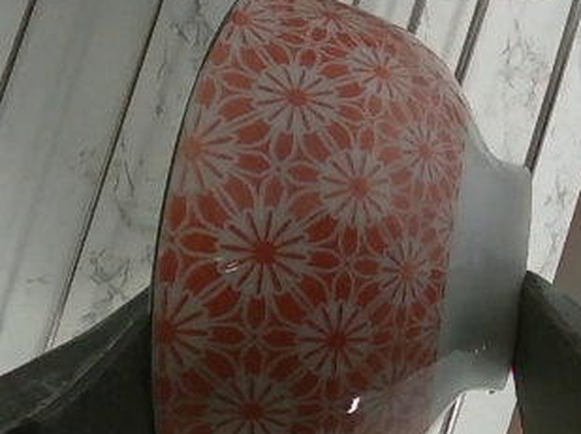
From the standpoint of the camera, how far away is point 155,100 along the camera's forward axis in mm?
229

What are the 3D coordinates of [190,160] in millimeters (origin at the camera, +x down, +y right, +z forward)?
(-9, -15, 113)

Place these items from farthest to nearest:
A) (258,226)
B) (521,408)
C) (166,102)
(166,102), (521,408), (258,226)

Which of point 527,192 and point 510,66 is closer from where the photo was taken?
point 527,192

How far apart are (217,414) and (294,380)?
0.013 meters

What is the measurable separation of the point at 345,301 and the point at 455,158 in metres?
0.033

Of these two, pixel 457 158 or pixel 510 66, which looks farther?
pixel 510 66

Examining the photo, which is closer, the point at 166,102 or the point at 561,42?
the point at 166,102

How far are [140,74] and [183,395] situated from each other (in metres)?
0.135

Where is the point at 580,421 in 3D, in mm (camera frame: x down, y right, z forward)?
(28, 39, 97)

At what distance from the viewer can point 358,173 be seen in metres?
0.114

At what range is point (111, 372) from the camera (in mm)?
102

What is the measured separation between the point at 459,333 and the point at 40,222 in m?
0.139

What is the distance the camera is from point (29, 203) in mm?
215

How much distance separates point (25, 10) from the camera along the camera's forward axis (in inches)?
7.97

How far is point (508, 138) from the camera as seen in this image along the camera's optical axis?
0.324 m

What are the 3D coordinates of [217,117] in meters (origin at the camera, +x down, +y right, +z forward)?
(-0.016, -0.011, 0.115)

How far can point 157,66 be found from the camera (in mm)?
227

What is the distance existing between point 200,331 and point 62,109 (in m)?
0.125

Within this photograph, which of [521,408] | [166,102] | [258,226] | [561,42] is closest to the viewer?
[258,226]

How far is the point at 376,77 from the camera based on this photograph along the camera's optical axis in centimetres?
12.3

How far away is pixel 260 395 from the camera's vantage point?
0.112 meters
